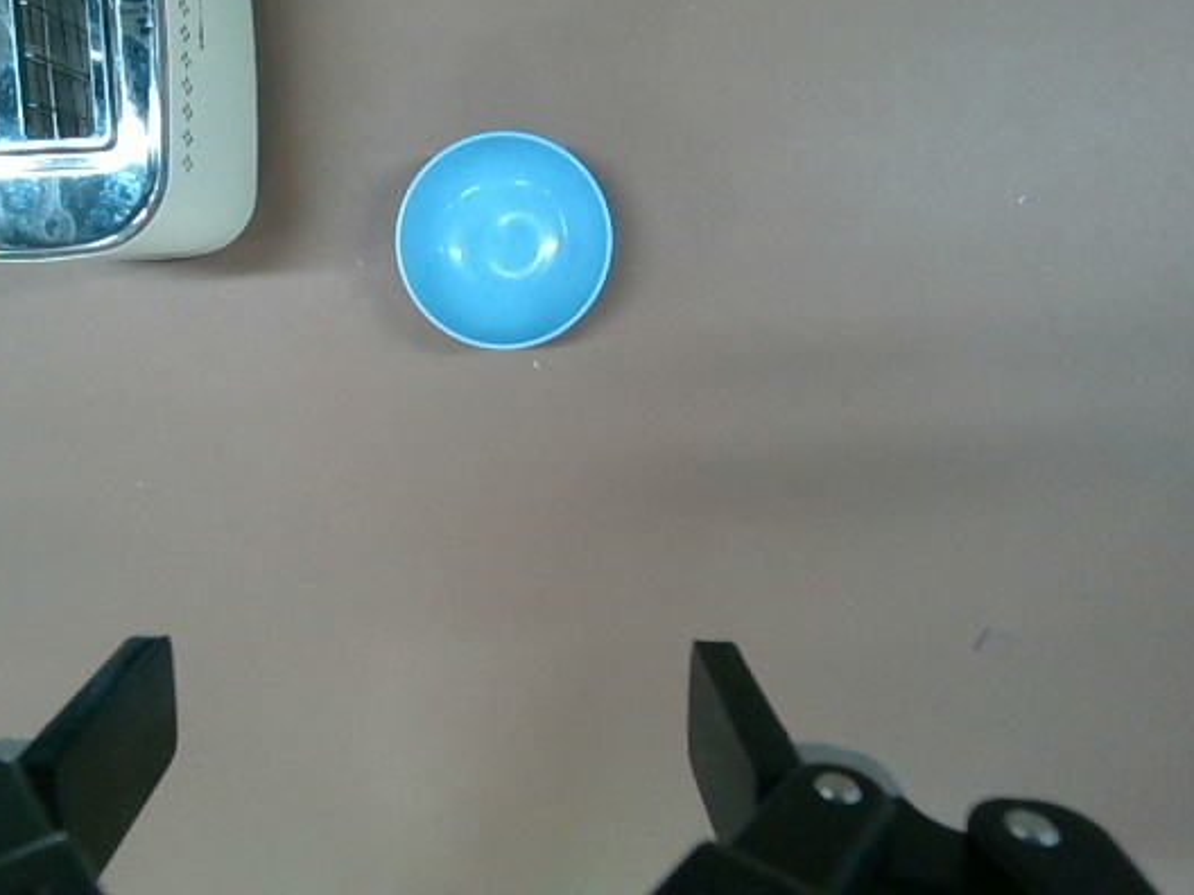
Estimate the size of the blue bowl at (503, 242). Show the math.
True span ≈ 14.1 cm
Opposite edges: (394, 240), (613, 240)
Span in pixels = 613 − 394 = 219 px
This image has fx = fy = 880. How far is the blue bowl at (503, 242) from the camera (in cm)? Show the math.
Distance = focal length × true span / span in pixels = 880 × 14.1 / 219 = 56.7 cm
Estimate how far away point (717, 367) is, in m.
0.602
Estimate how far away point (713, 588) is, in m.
0.617
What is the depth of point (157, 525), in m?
0.626
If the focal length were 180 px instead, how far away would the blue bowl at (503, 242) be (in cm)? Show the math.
Distance = focal length × true span / span in pixels = 180 × 14.1 / 219 = 11.6 cm
